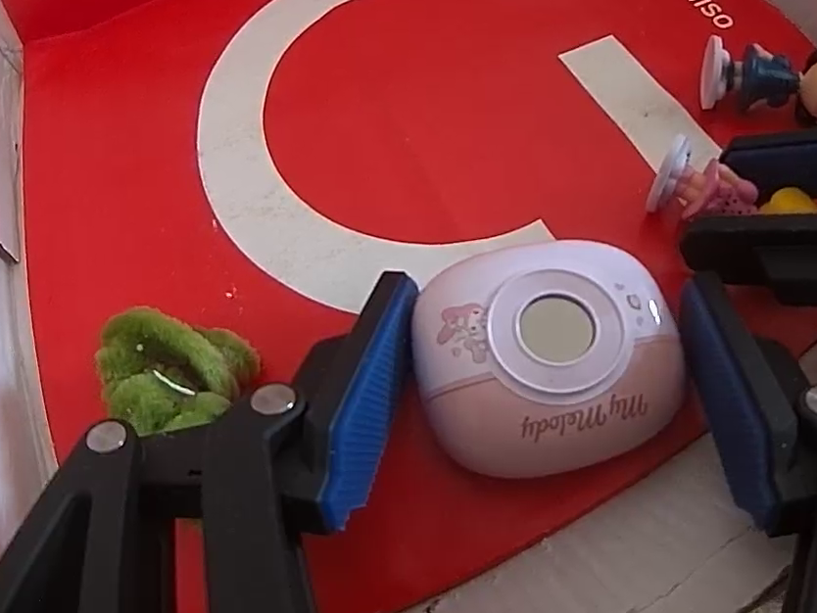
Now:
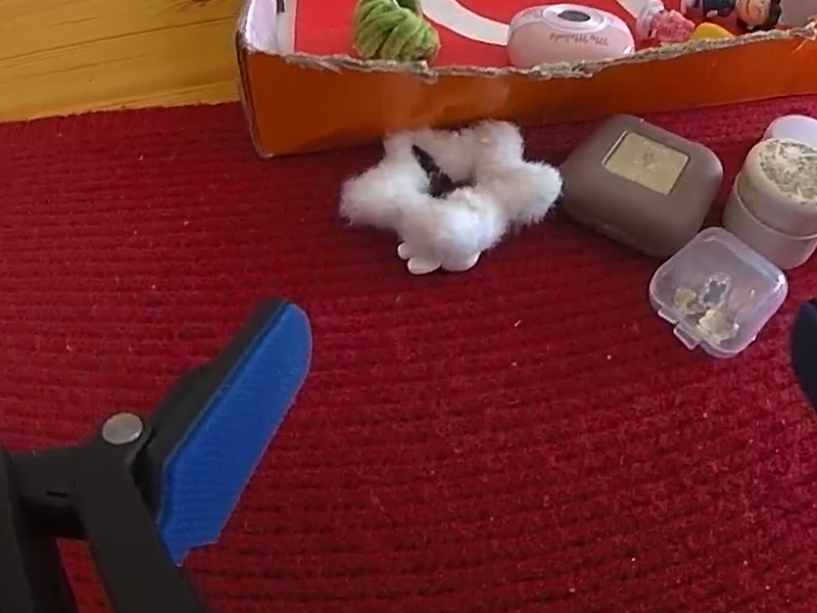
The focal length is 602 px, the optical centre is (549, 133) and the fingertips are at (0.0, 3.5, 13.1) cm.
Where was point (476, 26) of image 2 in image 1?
[328, 263]
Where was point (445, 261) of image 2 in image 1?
out of view
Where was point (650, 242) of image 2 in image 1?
out of view
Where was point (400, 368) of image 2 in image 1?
out of view
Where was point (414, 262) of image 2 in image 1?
out of view
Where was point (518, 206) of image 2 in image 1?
out of view
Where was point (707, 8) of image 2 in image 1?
[750, 96]
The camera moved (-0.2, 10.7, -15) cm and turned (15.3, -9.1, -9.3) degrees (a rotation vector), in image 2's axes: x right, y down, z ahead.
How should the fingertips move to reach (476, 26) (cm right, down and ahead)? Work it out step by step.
In image 1: (328, 263)
Lens distortion: large, but it has little effect on this depth
Corrected for the turn = (328, 263) rotated by (-15.3, 9.1, 9.3) degrees = (385, 401)
Shift in y = 401 - 26 = 375 px
Pixels from centre = 401 - 133 = 268 px
Depth = (focal length * move down - pixels from centre * move ahead) / shift = (602 * 10.7 - 268 * (-15)) / 375 = (6441.4 - (-4020)) / 375 = 10461.4 / 375 = 27.9 cm
Right of the camera = (x - centre x) * depth / focal length = (476 - 549) * 27.9 / 602 = -3.4 cm
Down from the camera = (y - centre y) * depth / focal length = (26 - 133) * 27.9 / 602 = -5.0 cm
Offset = (right, down, depth) - fingertips = (-3.4, -5.0, 27.9) - (0.0, 3.5, 13.1) = (-3.4, -8.5, 14.8) cm
Between the fingers? no
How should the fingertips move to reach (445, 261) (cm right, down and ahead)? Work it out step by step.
In image 1: out of view, so can't triangulate
Estimated depth: about 16.1 cm
Right of the camera = (x - centre x) * depth / focal length = (445 - 549) * 16.1 / 602 = -2.8 cm
Down from the camera = (y - centre y) * depth / focal length = (261 - 133) * 16.1 / 602 = 3.4 cm
Offset = (right, down, depth) - fingertips = (-2.8, 3.4, 16.1) - (0.0, 3.5, 13.1) = (-2.8, -0.1, 3.0) cm
Between the fingers? no
